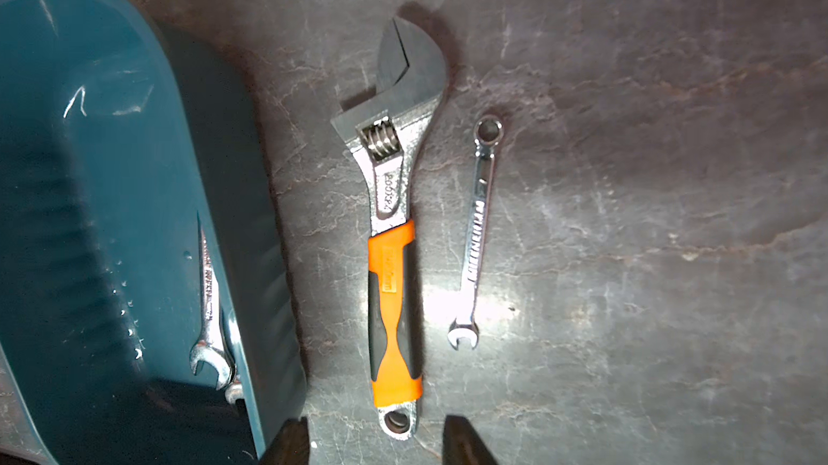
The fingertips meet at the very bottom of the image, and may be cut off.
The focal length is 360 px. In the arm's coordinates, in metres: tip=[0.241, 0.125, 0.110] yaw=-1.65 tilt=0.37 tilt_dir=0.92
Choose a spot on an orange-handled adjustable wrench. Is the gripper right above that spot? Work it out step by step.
Orange-handled adjustable wrench: pixel (391, 282)
Where the gripper would land: (434, 289)
Offset right in the picture ≈ -0.020 m
Offset up in the picture ≈ 0.006 m
Picture right, in the arm's axes = (cos(yaw), sin(yaw)) = (cos(-1.65), sin(-1.65)) = (-0.079, -0.997)
Picture up, in the arm's axes = (-sin(yaw), cos(yaw)) = (0.997, -0.079)
Move = offset right · picture right + offset up · picture up = -0.020 · (-0.079, -0.997) + 0.006 · (0.997, -0.079) = (0.008, 0.019) m
New position = tip + move = (0.241, 0.125) + (0.008, 0.019) = (0.249, 0.144) m
Length of the move = √(0.008² + 0.019²) = 0.021 m
Lined up (within 0.02 m)? 0.021 ≥ 0.02, so no
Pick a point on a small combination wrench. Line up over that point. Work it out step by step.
Small combination wrench: pixel (478, 232)
Where the gripper would land: (434, 289)
Offset right in the picture ≈ 0.020 m
Offset up in the picture ≈ 0.031 m
Picture right, in the arm's axes = (cos(yaw), sin(yaw)) = (cos(-1.65), sin(-1.65)) = (-0.079, -0.997)
Picture up, in the arm's axes = (-sin(yaw), cos(yaw)) = (0.997, -0.079)
Move = offset right · picture right + offset up · picture up = 0.020 · (-0.079, -0.997) + 0.031 · (0.997, -0.079) = (0.029, -0.022) m
New position = tip + move = (0.241, 0.125) + (0.029, -0.022) = (0.270, 0.103) m
Length of the move = √(0.029² + (-0.022)²) = 0.036 m
Lined up to begin with (within 0.02 m)? 0.036 ≥ 0.02, so no
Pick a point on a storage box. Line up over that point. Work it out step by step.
Storage box: pixel (31, 155)
Where the gripper would land: (434, 289)
Offset right in the picture ≈ -0.234 m
Offset up in the picture ≈ 0.060 m
Picture right, in the arm's axes = (cos(yaw), sin(yaw)) = (cos(-1.65), sin(-1.65)) = (-0.079, -0.997)
Picture up, in the arm's axes = (-sin(yaw), cos(yaw)) = (0.997, -0.079)
Move = offset right · picture right + offset up · picture up = -0.234 · (-0.079, -0.997) + 0.060 · (0.997, -0.079) = (0.078, 0.229) m
New position = tip + move = (0.241, 0.125) + (0.078, 0.229) = (0.319, 0.354) m
Length of the move = √(0.078² + 0.229²) = 0.242 m
Lined up to begin with (within 0.02 m)? 0.242 ≥ 0.02, so no
